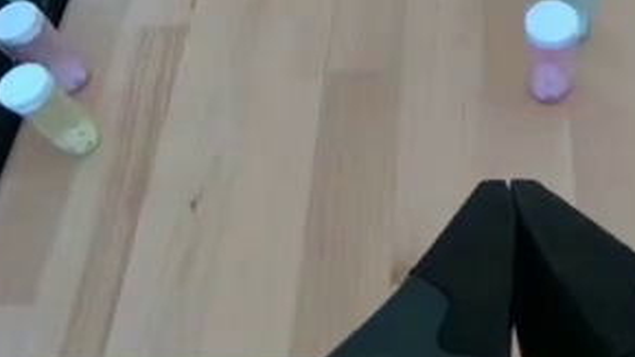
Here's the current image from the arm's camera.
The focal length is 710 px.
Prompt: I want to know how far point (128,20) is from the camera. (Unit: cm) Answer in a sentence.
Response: Measured from the camera, point (128,20) is 48.8 cm away.

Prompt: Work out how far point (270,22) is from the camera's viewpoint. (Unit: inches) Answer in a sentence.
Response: In camera coordinates, point (270,22) has a depth of 17.9 in.

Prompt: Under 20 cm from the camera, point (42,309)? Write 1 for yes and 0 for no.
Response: 0

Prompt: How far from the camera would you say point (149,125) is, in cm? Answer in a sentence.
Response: Point (149,125) lies at roughly 44.4 cm from the camera.

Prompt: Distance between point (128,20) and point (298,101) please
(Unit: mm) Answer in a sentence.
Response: The straight-line distance between point (128,20) and point (298,101) is 144 mm.

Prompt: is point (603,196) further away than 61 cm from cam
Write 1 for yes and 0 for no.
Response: 0

